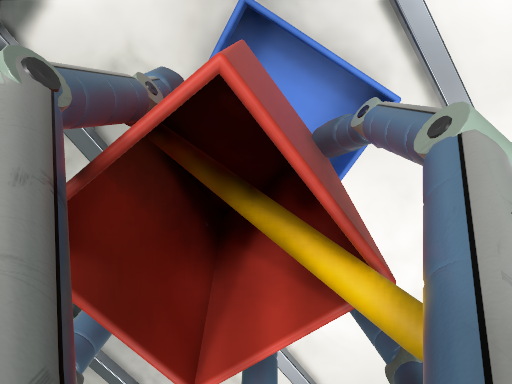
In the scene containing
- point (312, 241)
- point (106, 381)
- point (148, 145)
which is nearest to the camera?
point (312, 241)

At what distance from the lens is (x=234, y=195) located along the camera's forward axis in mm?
117

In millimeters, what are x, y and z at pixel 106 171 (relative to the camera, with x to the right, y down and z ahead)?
(-55, -7, 131)

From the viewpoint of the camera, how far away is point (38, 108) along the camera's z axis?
6.1 centimetres

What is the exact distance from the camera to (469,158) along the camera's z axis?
0.06 m

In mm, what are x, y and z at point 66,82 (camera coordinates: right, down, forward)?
(-39, -22, 74)

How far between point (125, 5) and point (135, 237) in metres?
0.19

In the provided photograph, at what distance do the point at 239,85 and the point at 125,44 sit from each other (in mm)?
222

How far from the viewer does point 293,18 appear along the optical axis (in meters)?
0.24

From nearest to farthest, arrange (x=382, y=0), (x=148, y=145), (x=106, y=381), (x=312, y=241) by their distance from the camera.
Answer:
1. (x=312, y=241)
2. (x=148, y=145)
3. (x=382, y=0)
4. (x=106, y=381)

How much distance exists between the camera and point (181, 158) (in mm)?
146

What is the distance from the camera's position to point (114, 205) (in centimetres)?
12.3

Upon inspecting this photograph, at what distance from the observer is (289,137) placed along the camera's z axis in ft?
0.25

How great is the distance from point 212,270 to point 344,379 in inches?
11.74

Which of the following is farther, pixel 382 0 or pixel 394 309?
pixel 382 0

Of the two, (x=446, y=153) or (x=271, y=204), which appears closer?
(x=446, y=153)

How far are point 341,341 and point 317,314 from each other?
29.5 cm

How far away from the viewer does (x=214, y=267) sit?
15.7 cm

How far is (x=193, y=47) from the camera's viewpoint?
0.25 metres

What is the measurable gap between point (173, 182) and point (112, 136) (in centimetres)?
13.6

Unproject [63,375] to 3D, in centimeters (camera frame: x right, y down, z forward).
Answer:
(-2.2, 2.1, 4.1)

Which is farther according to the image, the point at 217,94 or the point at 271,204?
the point at 217,94

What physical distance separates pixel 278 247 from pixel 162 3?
197 mm
